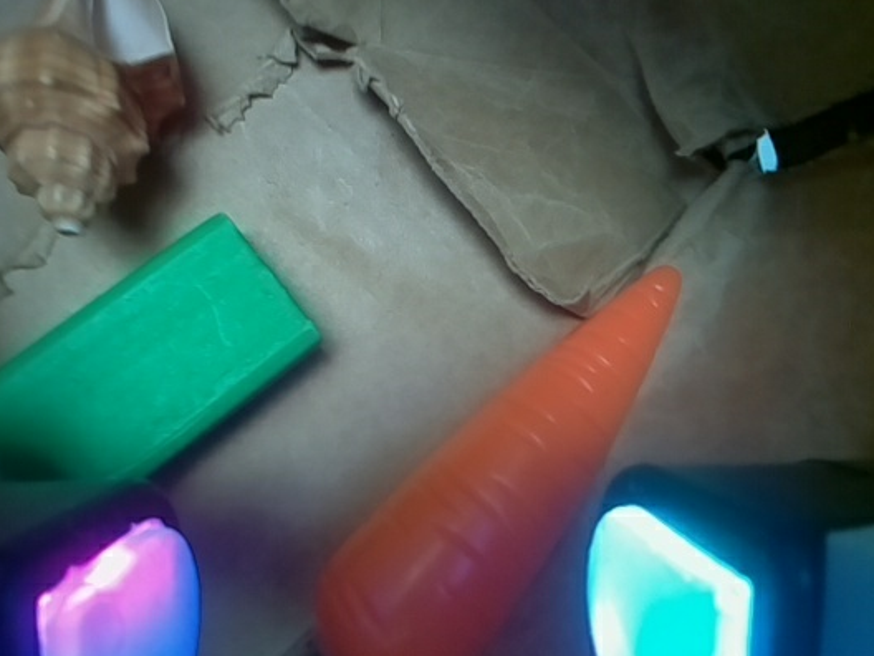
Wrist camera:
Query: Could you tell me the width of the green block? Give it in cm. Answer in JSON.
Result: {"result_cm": 2.8}
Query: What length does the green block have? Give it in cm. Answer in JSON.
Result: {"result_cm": 5.4}
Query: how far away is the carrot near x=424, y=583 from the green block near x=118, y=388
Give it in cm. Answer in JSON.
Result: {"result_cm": 5.8}
